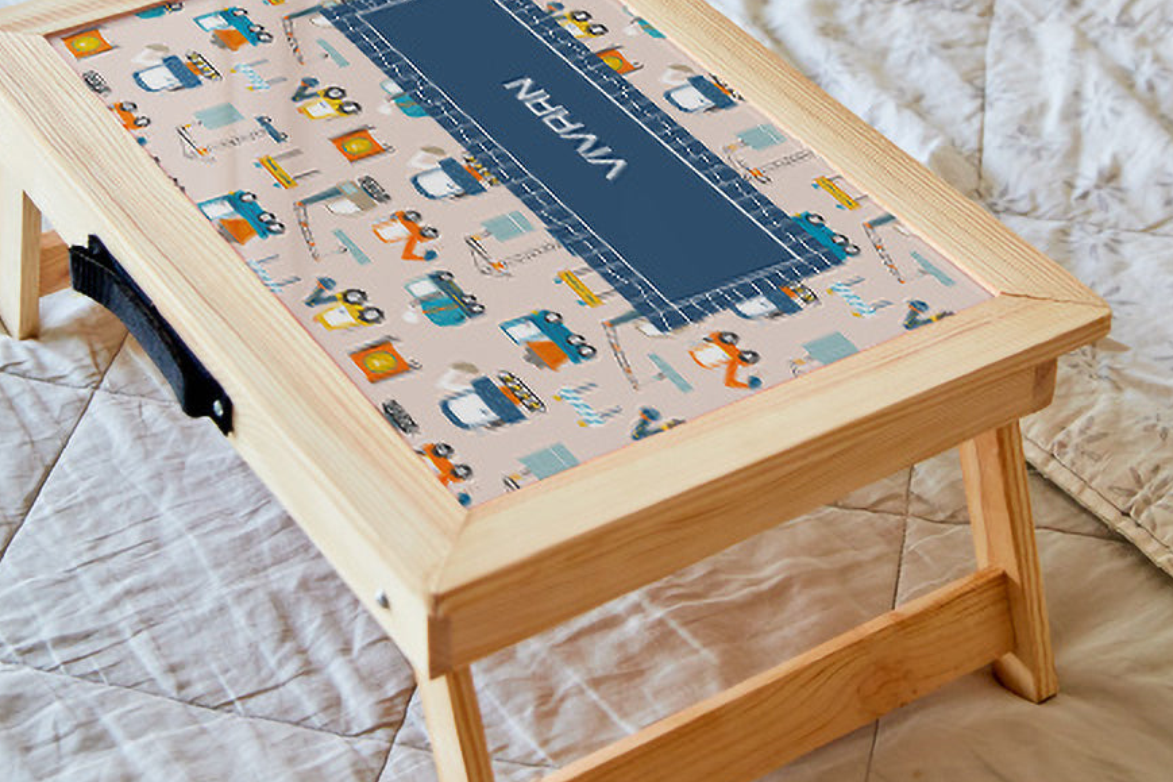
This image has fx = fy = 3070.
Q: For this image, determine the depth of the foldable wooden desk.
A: about 119.2 cm
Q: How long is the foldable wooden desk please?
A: about 47.9 cm
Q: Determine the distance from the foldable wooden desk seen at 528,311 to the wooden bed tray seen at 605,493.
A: about 11.1 cm
